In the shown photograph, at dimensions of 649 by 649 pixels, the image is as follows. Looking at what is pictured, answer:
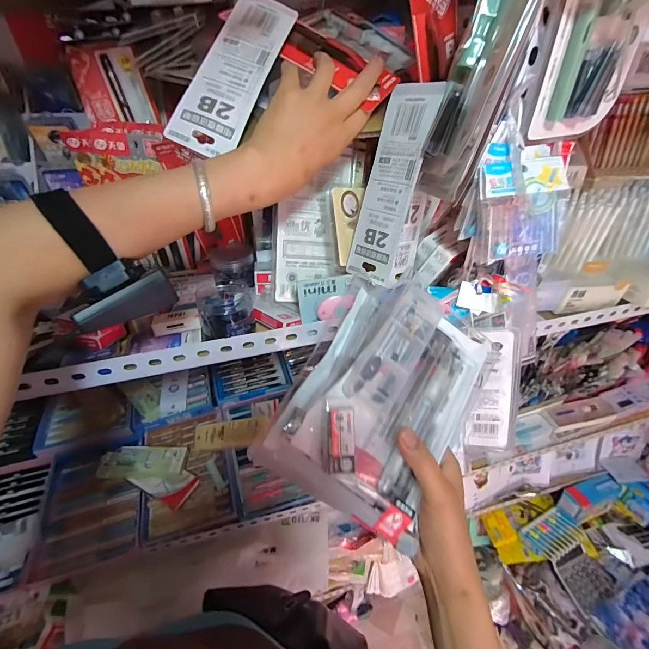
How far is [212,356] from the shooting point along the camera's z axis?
1.272ft

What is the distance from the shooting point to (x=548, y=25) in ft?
0.888

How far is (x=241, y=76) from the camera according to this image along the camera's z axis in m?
0.319

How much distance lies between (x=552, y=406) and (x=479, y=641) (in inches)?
29.34

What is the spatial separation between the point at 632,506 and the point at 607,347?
0.576 meters

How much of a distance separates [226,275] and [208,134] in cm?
23.3

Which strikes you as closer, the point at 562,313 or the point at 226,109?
the point at 226,109

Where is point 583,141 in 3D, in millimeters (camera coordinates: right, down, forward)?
(494, -349, 650)

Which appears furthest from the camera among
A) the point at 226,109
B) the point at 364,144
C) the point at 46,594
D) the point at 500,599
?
the point at 500,599

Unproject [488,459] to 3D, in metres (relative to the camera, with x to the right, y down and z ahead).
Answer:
(0.386, 0.317, 0.803)

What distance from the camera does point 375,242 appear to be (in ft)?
1.224

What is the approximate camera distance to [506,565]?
996 mm

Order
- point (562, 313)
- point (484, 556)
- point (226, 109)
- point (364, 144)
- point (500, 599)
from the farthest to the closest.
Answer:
point (484, 556) > point (500, 599) > point (562, 313) > point (364, 144) > point (226, 109)

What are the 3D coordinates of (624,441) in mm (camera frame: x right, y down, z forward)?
(951, 370, 1081)

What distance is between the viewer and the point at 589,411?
2.860 feet

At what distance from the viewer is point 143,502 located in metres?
0.635

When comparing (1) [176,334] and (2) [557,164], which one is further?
(1) [176,334]

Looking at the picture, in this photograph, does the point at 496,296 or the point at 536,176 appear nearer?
the point at 536,176

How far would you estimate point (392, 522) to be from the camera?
0.904 feet

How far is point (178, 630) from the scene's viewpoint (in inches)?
8.56

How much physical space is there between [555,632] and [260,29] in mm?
1396

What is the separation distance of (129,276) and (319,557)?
743 millimetres

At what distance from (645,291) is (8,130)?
0.964 metres
